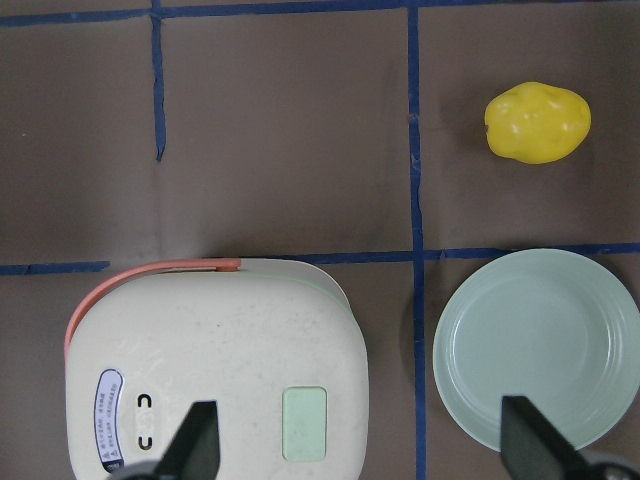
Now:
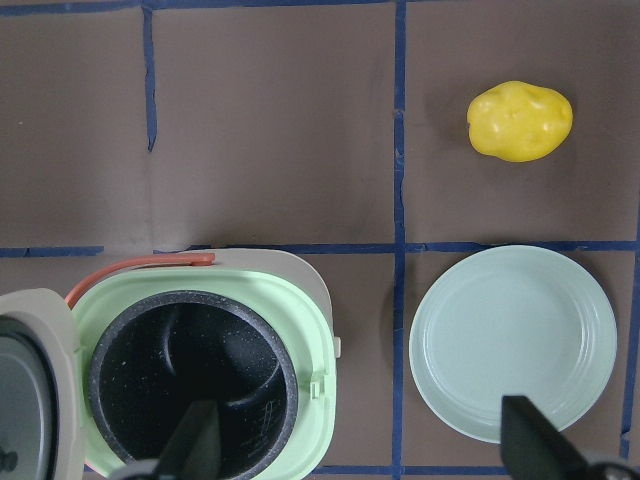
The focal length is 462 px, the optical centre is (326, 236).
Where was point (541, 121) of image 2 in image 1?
[561, 121]
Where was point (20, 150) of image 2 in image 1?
[23, 163]
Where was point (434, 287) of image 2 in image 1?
[456, 294]
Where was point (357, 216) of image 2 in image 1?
[374, 223]
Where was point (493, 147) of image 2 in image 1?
[512, 149]
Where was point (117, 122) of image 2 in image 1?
[124, 132]
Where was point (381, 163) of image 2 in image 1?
[397, 169]
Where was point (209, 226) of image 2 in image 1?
[220, 237]
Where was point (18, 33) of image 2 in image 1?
[22, 43]
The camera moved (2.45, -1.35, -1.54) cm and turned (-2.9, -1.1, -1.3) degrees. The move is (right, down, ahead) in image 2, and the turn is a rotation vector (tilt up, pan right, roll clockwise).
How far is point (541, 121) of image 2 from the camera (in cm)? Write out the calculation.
Same point in image 1: (561, 121)
Lens distortion: small
Without the rotation = (561, 121) rotated by (2.9, 1.1, 1.3) degrees = (579, 100)
Disparity in x = 579 - 541 = 38 px
Pixels from centre = 579 - 326 = 253 px
Depth = (focal length * move right - pixels from centre * move ahead) / disparity = (462 * 2.45 - 253 * (-1.54)) / 38 = (1131.9 - (-389.62)) / 38 = 1521.52 / 38 = 40.0 cm
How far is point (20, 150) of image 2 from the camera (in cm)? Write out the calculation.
Same point in image 1: (23, 163)
Lens distortion: small
Without the rotation = (23, 163) rotated by (2.9, 1.1, 1.3) degrees = (35, 133)
Disparity in y = 133 - 150 = -17 px
Pixels from centre = 133 - 236 = -103 px
Depth = (focal length * move down - pixels from centre * move ahead) / disparity = (462 * (-1.35) - (-103) * (-1.54)) / (-17) = (-623.7 - 158.62) / (-17) = -782.32 / (-17) = 46.0 cm
